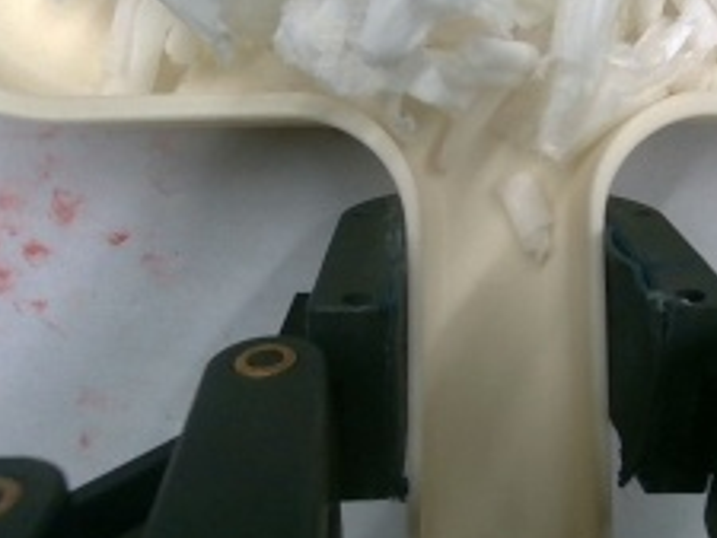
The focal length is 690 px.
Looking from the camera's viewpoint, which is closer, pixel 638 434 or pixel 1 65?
pixel 638 434

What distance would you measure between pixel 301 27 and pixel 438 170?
2.4cm

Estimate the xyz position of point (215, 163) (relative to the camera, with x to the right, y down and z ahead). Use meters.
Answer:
(-0.022, -0.016, 0.112)

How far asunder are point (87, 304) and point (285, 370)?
0.205 feet

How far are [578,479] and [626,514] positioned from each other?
0.088 ft

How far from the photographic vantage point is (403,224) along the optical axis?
0.279 feet

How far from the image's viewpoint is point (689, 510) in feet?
0.342

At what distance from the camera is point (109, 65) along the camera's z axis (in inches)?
3.90

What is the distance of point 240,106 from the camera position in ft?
0.281

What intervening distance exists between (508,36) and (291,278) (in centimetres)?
4.9

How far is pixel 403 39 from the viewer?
0.277ft

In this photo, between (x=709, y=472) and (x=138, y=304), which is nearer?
(x=709, y=472)

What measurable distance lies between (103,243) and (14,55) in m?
0.029

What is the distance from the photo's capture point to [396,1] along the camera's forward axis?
3.26 inches

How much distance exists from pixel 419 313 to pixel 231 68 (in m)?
0.042

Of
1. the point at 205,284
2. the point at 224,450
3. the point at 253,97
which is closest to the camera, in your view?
the point at 224,450

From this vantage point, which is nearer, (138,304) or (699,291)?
(699,291)

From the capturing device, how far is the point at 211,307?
0.113m

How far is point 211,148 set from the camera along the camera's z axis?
11.2cm

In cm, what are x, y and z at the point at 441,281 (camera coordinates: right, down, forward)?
(1.1, 0.2, 9.2)

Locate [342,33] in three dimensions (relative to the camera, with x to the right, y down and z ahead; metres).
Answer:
(-0.002, -0.028, 0.086)

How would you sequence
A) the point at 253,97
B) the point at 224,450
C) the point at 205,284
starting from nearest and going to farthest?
the point at 224,450 < the point at 253,97 < the point at 205,284

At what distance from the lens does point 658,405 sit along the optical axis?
0.066 metres
